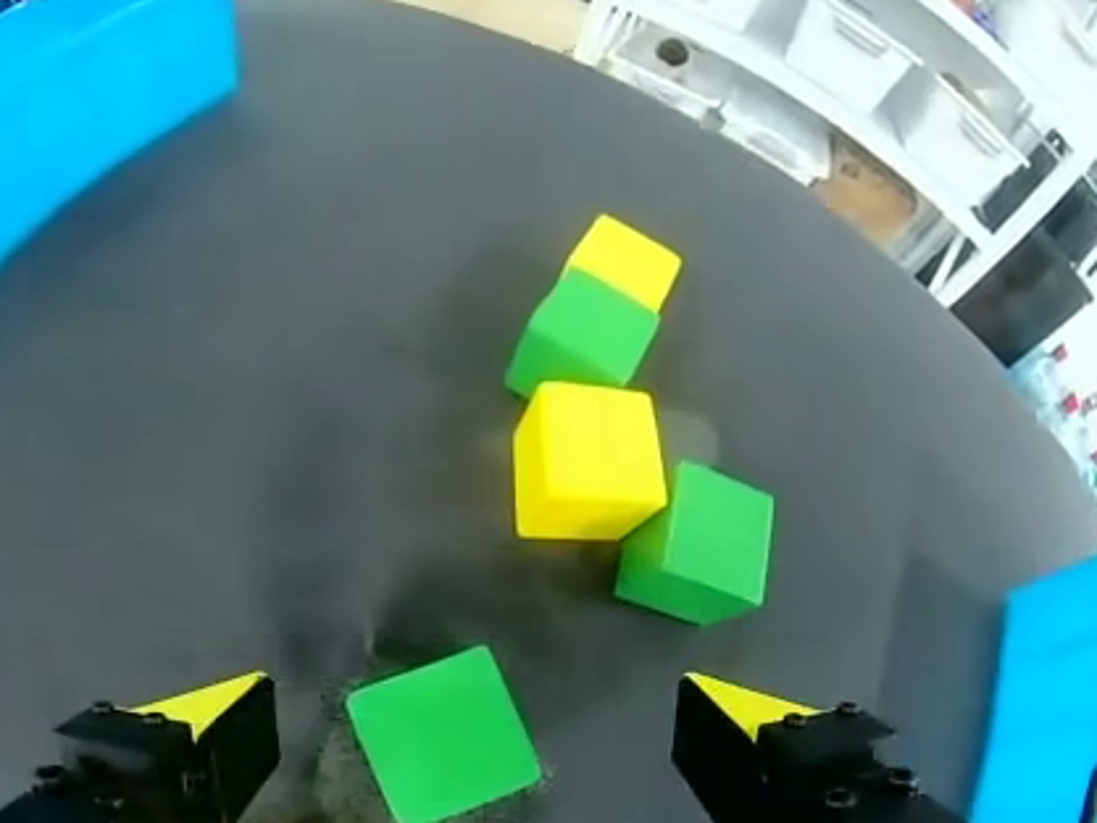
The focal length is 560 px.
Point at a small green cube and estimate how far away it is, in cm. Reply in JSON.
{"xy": [587, 335], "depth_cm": 13.6}
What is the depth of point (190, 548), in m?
0.12
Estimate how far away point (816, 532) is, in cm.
16.1
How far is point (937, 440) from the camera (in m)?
0.19
